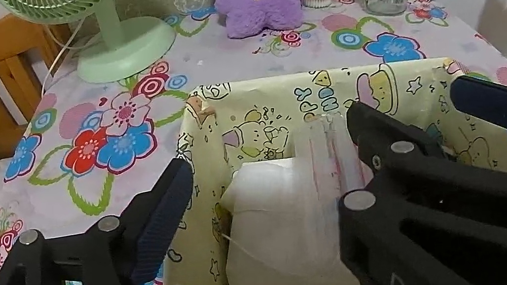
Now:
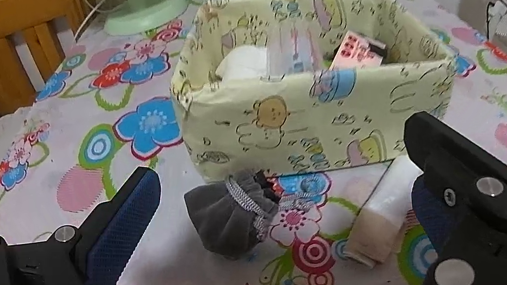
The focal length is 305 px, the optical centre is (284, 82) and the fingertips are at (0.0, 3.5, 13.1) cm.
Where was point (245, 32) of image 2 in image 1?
[256, 129]
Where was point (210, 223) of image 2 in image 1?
out of view
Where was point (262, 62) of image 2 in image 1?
[288, 189]
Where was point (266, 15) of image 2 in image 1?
[287, 107]
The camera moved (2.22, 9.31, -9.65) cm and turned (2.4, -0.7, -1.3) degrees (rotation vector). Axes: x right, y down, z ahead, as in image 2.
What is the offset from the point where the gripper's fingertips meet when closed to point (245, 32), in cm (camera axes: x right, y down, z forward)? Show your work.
Same point in image 1: (256, 129)
Lens distortion: small
Corrected for the turn = (256, 129) rotated by (-2.4, 0.7, 1.3) degrees = (258, 142)
Parallax in y = 142 - 32 = 110 px
Pixels from centre = 142 - 82 = 60 px
Depth = (focal length · move down - pixels from centre · move ahead) / parallax = (305 · 9.31 - 60 · (-9.65)) / 110 = (2839.55 - (-579)) / 110 = 3418.55 / 110 = 31.1 cm
Right of the camera ≈ -4.1 cm
Down from the camera ≈ -5.2 cm
From the fingertips = (right, down, depth) - fingertips = (-4.1, -5.2, 31.1) - (0.0, 3.5, 13.1) = (-4.1, -8.7, 18.0) cm
Is that point where the fingertips would close? no
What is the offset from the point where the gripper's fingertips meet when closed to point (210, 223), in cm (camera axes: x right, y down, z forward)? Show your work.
Same point in image 1: out of view, so can't triangulate
Depth ≈ 17.2 cm
Right of the camera ≈ -4.6 cm
Down from the camera ≈ 8.8 cm
From the fingertips = (right, down, depth) - fingertips = (-4.6, 8.8, 17.2) - (0.0, 3.5, 13.1) = (-4.6, 5.3, 4.1) cm
Is that point where the fingertips would close? no
